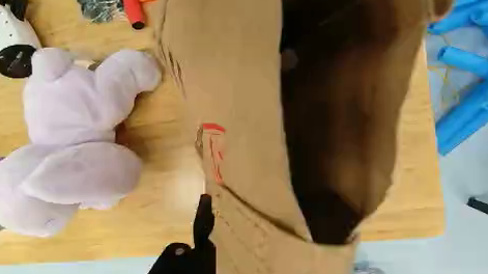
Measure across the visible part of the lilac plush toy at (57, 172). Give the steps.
True size ≈ 24.5 cm
Endpoints: (44, 235), (80, 65)
Size in pixels = √((80 − 44)² + (235 − 65)²) = 174 px
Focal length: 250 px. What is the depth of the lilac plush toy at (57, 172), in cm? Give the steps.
Depth = focal length × true size ÷ size in pixels = 250 × 24.5 ÷ 174 = 35.2 cm
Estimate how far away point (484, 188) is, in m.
0.994
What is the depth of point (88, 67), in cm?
38.4
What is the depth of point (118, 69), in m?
0.377
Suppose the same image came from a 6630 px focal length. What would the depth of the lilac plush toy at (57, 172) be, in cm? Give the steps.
Depth = focal length × true size ÷ size in pixels = 6630 × 24.5 ÷ 174 = 933.5 cm
